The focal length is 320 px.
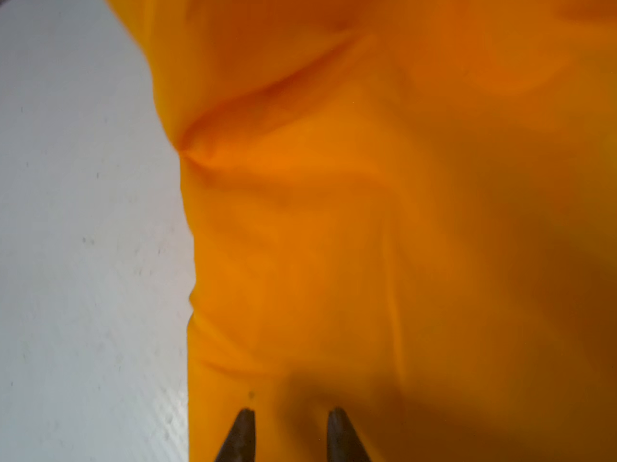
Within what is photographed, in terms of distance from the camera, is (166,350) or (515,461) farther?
(166,350)

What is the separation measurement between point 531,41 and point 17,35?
0.407 meters

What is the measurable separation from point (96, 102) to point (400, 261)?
24.9 centimetres

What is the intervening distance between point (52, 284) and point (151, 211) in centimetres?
7.1

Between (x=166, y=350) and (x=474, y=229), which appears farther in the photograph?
(x=166, y=350)

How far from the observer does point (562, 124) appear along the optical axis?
0.416ft

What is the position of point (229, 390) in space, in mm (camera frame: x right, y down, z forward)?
(-32, 60, 126)

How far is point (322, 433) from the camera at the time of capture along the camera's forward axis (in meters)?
0.116

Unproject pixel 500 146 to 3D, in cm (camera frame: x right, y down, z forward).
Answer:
(7.2, -3.0, 12.7)

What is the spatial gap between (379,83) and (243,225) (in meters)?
0.081

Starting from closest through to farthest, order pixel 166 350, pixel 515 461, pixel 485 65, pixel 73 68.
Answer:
1. pixel 515 461
2. pixel 485 65
3. pixel 166 350
4. pixel 73 68

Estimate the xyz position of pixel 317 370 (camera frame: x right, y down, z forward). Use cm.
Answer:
(0.3, 5.0, 12.2)

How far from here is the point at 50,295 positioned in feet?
0.597

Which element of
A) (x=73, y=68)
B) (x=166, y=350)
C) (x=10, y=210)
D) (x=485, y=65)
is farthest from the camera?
(x=73, y=68)

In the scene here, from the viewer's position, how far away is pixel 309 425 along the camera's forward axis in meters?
0.117

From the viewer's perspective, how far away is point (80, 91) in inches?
9.69

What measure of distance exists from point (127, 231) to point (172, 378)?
0.088 metres

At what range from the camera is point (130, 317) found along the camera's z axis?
16.8 cm

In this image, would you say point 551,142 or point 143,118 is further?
point 143,118

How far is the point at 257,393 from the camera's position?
0.123 meters

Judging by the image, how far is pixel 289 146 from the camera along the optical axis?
5.65 inches

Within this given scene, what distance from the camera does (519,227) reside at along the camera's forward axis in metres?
0.118

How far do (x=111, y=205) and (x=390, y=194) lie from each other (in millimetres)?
173
